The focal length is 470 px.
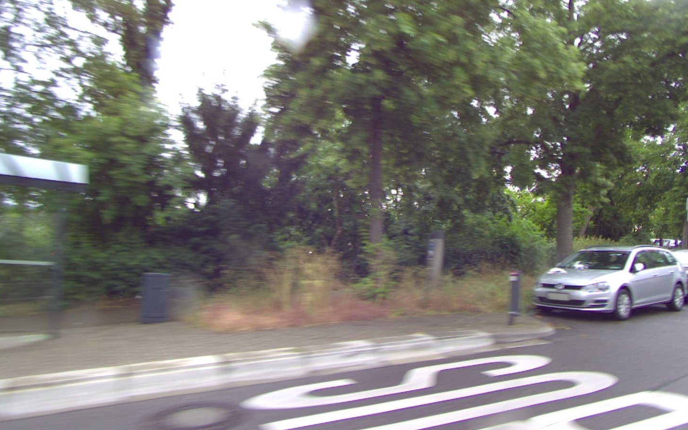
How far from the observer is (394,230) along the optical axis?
1688cm

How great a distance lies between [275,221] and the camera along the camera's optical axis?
44.5ft

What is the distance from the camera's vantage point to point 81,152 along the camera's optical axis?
9.38 meters

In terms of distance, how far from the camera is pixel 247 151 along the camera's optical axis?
41.0 ft

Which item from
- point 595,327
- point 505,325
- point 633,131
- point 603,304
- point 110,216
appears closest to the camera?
point 505,325

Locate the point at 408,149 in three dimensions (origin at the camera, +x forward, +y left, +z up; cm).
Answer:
(1053, -141, 139)

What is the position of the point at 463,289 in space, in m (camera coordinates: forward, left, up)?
(10.26, -2.59, -1.56)

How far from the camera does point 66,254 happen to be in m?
9.43

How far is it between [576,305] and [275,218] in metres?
7.90

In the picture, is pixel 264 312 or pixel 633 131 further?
pixel 633 131

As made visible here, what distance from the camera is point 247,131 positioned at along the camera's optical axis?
11.9 meters

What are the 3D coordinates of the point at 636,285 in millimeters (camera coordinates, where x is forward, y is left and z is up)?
(10199, -6197, -1437)

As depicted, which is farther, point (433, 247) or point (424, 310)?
point (433, 247)

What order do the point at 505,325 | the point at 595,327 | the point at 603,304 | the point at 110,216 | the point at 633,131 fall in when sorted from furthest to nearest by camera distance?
1. the point at 633,131
2. the point at 110,216
3. the point at 603,304
4. the point at 595,327
5. the point at 505,325

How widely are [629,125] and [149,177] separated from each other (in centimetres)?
1415

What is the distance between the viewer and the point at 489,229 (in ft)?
65.0

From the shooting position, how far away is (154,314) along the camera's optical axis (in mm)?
8179

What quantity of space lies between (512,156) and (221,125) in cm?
778

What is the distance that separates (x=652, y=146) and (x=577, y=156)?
16.7m

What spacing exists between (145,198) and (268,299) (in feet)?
15.0

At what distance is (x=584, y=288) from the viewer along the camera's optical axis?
31.3 ft

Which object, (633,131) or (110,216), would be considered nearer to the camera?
(110,216)

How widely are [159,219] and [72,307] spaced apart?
3622 millimetres
